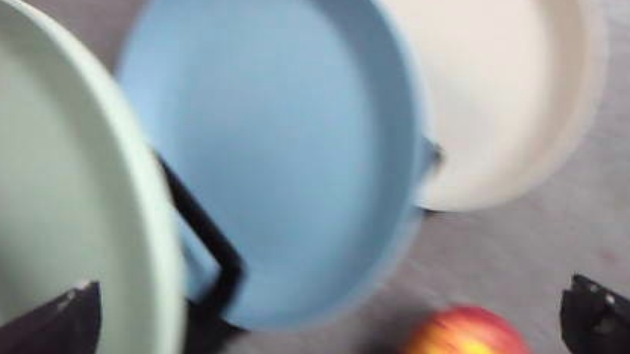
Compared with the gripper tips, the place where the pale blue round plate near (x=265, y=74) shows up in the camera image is higher.
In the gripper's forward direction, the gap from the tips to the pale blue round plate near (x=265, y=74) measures 257 mm.
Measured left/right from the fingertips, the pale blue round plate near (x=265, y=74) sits 38 mm to the left.
